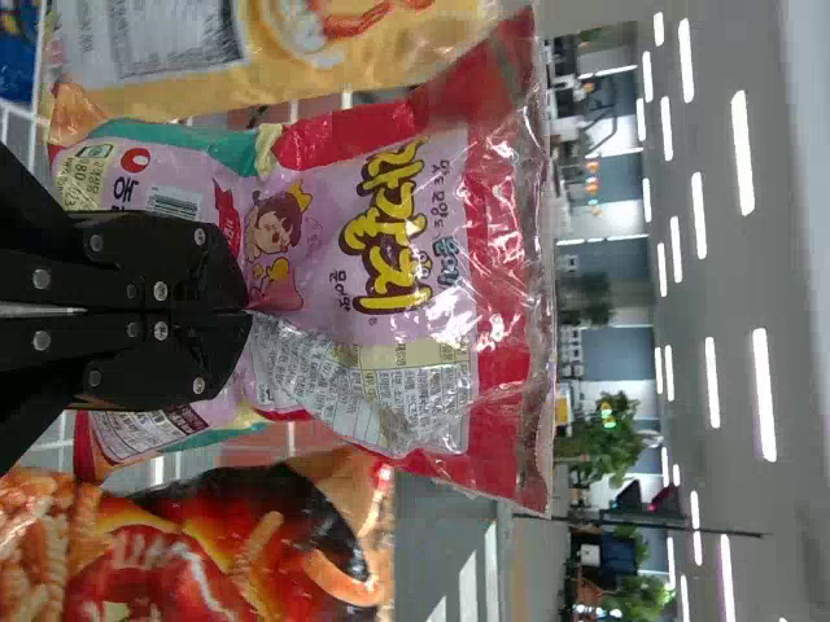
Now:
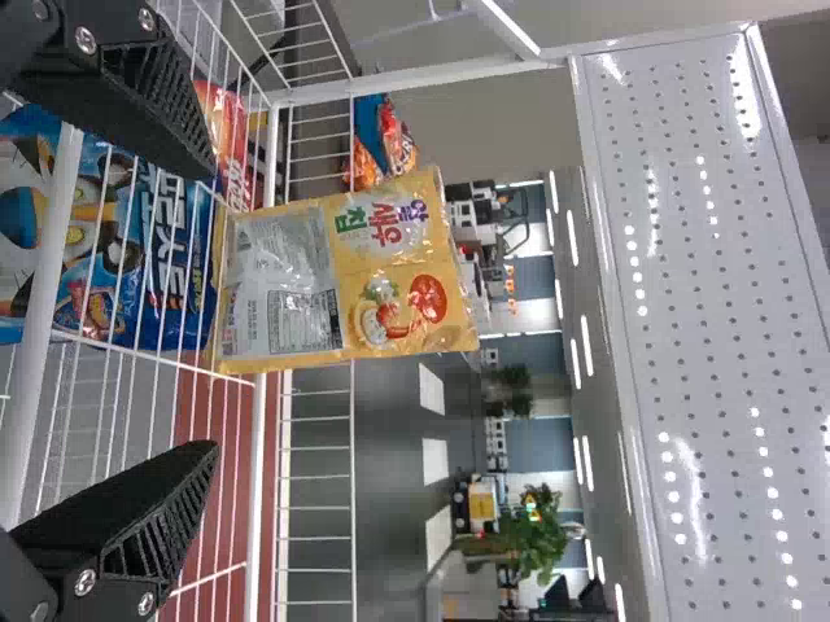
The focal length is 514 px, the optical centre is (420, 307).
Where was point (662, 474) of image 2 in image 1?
out of view
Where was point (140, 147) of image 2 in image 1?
moved
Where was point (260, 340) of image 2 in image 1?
[99, 50]
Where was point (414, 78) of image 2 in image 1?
out of view
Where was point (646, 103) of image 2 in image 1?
out of view
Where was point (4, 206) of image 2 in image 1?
out of view
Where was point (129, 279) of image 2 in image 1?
out of view
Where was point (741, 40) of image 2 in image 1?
out of view
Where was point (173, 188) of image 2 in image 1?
out of view
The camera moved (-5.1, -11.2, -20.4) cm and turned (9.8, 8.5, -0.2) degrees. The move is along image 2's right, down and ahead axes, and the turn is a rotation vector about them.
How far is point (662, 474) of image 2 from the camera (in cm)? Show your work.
Match in image 1: out of view, so can't triangulate
Depth by eye ≈ 41.0 cm
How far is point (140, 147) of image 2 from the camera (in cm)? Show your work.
Match in image 1: it moved, so can't triangulate
Depth by eye ≈ 14.0 cm
